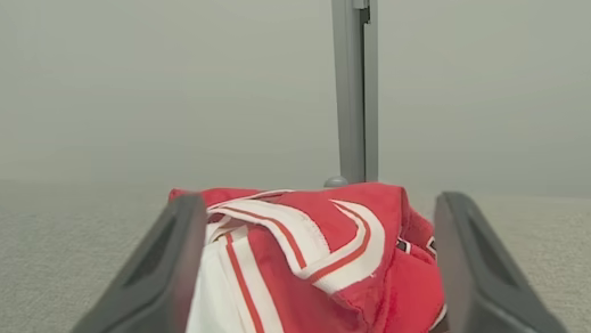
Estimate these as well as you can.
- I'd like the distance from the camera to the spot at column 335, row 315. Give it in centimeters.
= 24.3
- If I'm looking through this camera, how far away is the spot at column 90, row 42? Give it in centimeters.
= 85.0
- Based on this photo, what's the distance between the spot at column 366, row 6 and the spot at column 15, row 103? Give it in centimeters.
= 59.6
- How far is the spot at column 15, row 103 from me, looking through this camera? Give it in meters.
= 0.926
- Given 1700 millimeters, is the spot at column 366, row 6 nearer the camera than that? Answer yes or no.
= yes
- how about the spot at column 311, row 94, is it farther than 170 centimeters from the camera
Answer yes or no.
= no
